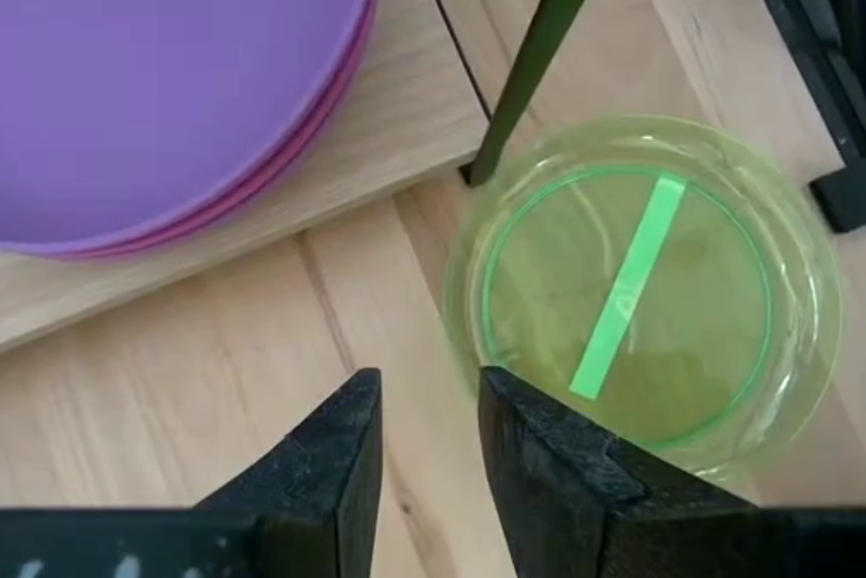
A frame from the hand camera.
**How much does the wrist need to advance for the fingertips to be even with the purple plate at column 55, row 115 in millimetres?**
About 119 millimeters along the axis.

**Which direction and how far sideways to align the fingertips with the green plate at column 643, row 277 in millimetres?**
Roughly 101 millimeters to the right for the green plate at column 643, row 277.

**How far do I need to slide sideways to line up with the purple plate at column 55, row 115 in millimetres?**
It comes to 132 millimeters to the left.

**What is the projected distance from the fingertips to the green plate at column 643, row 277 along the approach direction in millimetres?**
Roughly 128 millimeters ahead of the tips.

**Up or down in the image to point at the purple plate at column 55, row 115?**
Up from the camera's view.

